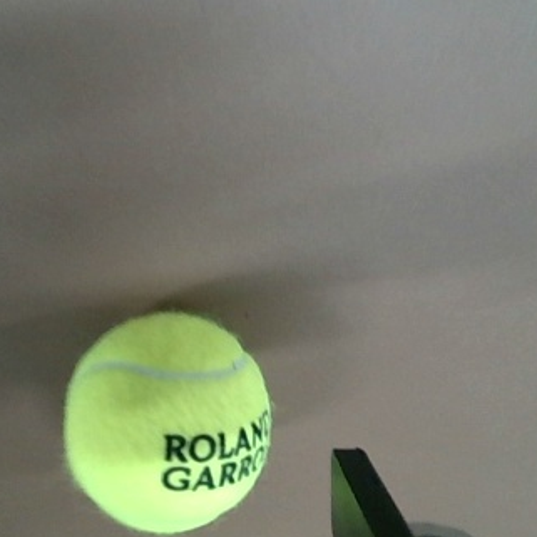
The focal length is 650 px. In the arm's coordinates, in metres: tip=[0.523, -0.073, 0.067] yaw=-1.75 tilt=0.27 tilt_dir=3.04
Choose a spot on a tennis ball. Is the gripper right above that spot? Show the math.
Tennis ball: at (168, 402)
Going straight down, the gripper lands at: (143, 413)
Error right in the picture ≈ 0.007 m
Error up in the picture ≈ 0.002 m
Picture right, in the arm's axes = (cos(yaw), sin(yaw)) = (cos(-1.75), sin(-1.75)) = (-0.178, -0.984)
Picture up, in the arm's axes = (-sin(yaw), cos(yaw)) = (0.984, -0.178)
Move = error right · picture right + error up · picture up = 0.007 · (-0.178, -0.984) + 0.002 · (0.984, -0.178) = (0.001, -0.007) m
New position = tip + move = (0.523, -0.073) + (0.001, -0.007) = (0.524, -0.080) m
Distance to move = √(0.001² + (-0.007)²) = 0.007 m
Lined up (within 0.02 m)? 0.007 < 0.02, so yes
